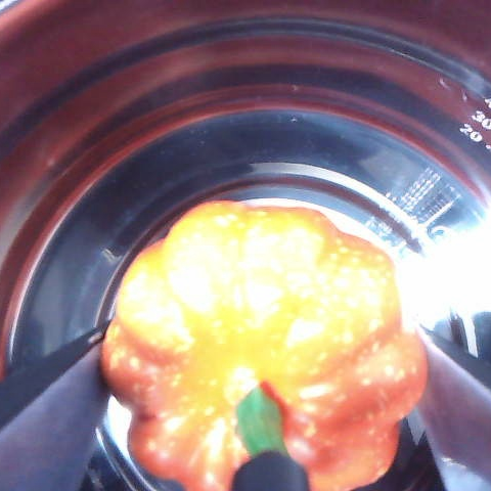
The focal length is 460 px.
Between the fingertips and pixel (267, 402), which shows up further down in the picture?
pixel (267, 402)
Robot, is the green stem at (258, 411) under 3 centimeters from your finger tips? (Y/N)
N
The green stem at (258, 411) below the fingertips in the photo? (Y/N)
Y
